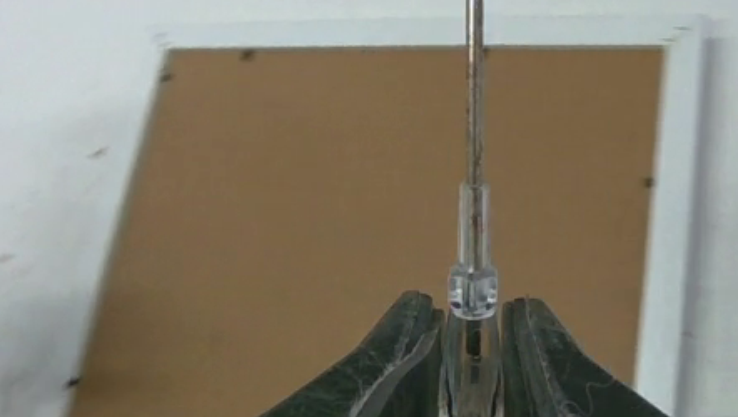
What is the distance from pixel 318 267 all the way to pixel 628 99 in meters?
0.187

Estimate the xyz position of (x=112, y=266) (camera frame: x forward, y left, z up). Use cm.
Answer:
(45.9, 14.9, -3.4)

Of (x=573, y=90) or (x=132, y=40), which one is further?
(x=132, y=40)

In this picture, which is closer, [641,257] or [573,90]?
[641,257]

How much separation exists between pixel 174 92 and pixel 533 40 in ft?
0.762

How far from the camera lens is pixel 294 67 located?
45.5cm

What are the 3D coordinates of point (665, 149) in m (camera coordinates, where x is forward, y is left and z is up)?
(0.349, -0.150, 0.030)

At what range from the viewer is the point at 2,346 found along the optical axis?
19.55 inches

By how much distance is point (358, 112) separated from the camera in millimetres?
423

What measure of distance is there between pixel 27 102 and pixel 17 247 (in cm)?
11.0

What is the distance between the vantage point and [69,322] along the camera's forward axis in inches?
18.88

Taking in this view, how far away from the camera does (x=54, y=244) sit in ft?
1.658

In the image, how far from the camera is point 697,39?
1.189ft

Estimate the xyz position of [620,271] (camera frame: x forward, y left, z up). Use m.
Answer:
(0.331, -0.120, -0.030)

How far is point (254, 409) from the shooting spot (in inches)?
15.25

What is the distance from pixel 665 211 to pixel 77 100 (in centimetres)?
40.4

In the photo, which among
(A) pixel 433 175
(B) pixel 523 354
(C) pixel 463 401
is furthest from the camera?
(A) pixel 433 175

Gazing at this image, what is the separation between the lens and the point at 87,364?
0.442 meters

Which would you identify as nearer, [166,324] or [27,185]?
[166,324]

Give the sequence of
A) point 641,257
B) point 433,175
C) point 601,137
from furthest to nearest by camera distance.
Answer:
1. point 433,175
2. point 601,137
3. point 641,257

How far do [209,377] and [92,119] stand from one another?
21.9 cm

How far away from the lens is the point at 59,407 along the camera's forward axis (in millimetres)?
443

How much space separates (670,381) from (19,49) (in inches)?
20.22
